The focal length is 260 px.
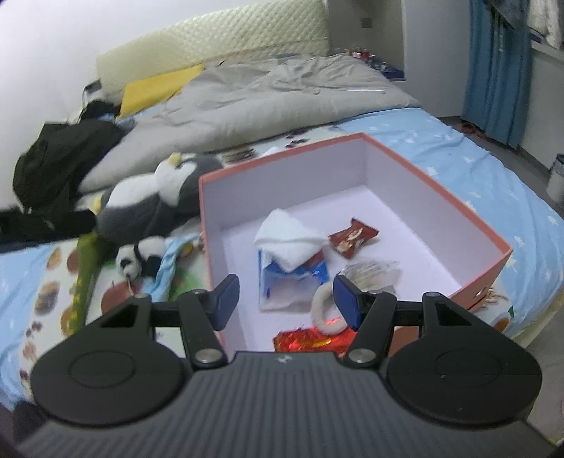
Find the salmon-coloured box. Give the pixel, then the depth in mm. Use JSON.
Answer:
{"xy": [405, 182], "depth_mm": 376}

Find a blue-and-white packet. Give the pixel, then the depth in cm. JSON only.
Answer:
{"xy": [292, 282], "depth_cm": 32.7}

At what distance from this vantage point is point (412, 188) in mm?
362

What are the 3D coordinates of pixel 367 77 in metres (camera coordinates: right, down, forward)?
(0.370, -0.637, 1.027)

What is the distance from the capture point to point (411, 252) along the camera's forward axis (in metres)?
0.368

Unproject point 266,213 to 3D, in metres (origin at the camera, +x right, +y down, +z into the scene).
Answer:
(-0.037, -0.008, 0.489)

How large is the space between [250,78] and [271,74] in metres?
0.099

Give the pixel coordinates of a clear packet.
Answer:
[370,273]

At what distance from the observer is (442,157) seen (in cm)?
56.0

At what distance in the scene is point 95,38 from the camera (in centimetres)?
125.8

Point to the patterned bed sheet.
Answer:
(53, 282)

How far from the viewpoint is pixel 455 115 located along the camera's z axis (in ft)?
6.099

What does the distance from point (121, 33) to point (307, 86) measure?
5.456 feet

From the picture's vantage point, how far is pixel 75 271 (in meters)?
0.437

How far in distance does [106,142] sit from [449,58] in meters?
2.292

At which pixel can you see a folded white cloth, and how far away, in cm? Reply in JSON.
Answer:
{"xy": [285, 236], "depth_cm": 34.5}

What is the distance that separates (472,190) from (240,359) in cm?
58.0

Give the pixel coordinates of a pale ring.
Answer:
(321,311)

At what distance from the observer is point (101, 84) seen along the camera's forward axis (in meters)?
1.482

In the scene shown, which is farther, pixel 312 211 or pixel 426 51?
pixel 426 51

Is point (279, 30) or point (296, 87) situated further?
point (279, 30)

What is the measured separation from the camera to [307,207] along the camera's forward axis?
0.490m

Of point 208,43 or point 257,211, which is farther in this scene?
point 208,43
